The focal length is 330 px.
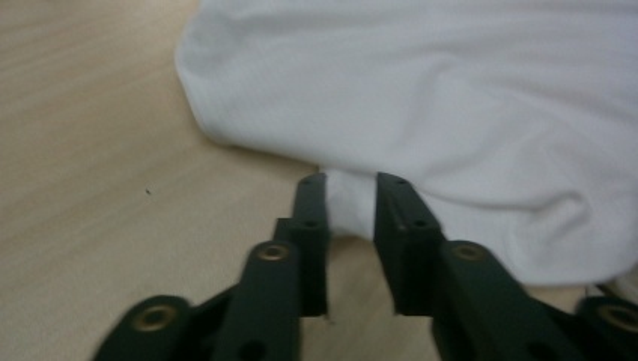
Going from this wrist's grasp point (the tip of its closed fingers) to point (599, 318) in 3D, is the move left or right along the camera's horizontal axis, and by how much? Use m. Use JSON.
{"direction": "right", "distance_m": 0.040}

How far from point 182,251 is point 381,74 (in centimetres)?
12.7

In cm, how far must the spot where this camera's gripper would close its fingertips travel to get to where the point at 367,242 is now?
1.6

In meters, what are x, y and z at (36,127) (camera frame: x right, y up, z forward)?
(-0.114, 0.022, 0.131)

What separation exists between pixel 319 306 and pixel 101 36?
165mm

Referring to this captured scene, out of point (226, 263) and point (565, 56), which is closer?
point (226, 263)

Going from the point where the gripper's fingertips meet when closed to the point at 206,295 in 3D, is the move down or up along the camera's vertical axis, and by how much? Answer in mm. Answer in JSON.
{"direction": "down", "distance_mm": 33}

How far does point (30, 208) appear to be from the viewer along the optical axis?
11.7 centimetres

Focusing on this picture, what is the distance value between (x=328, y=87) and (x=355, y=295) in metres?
0.097

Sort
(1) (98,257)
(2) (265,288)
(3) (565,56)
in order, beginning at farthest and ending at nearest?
(3) (565,56)
(1) (98,257)
(2) (265,288)

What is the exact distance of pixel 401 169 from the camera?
0.139 metres

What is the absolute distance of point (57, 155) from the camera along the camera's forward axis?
0.417 ft

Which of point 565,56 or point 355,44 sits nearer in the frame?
point 355,44

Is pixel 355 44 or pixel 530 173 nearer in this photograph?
pixel 530 173

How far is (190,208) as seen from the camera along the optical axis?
0.413ft

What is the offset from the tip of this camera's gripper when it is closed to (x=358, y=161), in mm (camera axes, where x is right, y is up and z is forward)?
(7, 15, 21)

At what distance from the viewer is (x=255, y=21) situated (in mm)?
166

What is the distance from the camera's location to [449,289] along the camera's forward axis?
0.067 meters

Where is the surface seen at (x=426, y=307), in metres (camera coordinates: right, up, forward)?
(0.026, -0.031, 0.079)

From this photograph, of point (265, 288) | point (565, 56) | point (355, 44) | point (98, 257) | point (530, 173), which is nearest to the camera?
point (265, 288)

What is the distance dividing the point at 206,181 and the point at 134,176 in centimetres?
2.8

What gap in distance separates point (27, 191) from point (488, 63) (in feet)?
0.757

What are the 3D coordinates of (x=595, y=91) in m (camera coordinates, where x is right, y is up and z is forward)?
(0.165, 0.054, 0.194)

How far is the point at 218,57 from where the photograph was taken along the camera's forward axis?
0.513ft

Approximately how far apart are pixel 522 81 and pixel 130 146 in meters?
0.209

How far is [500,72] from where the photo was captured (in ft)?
0.621

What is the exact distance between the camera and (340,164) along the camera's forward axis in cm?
13.3
